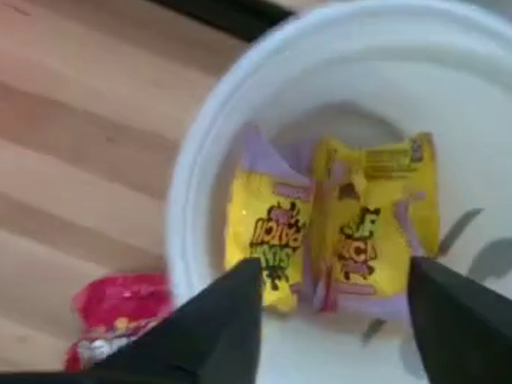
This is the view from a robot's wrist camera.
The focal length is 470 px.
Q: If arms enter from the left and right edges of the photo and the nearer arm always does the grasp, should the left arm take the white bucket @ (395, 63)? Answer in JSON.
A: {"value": "no"}
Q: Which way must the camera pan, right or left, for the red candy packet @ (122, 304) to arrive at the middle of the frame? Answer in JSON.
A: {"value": "left"}
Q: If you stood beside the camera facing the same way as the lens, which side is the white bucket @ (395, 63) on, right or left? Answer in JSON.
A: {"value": "right"}
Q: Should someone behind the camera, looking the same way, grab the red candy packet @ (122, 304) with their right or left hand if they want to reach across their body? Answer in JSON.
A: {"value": "right"}
